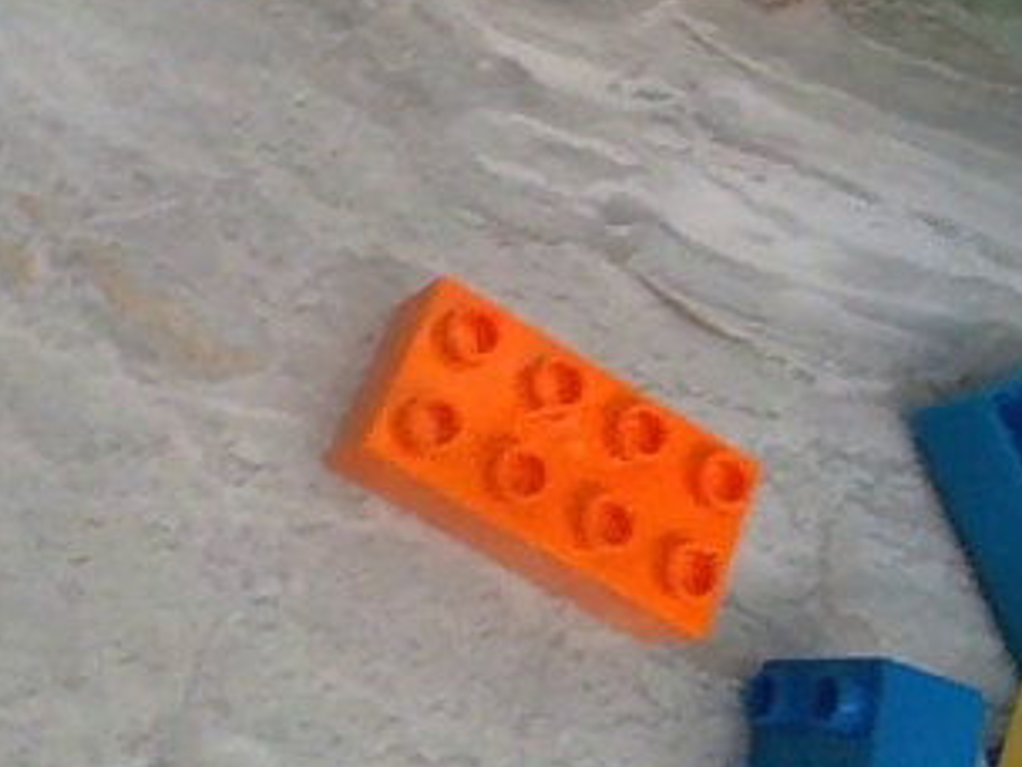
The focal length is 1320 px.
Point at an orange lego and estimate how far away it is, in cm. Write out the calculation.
Location: (553, 459)
Opposite edges: (502, 563), (608, 375)
Size in pixels = √((608 - 502)² + (563 - 375)²) = 216 px
Real size ≈ 3.4 cm
Distance = focal length × real size / size in pixels = 1320 × 3.4 / 216 = 20.8 cm
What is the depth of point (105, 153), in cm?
21.8
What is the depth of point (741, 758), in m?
0.222
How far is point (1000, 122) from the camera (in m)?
0.283
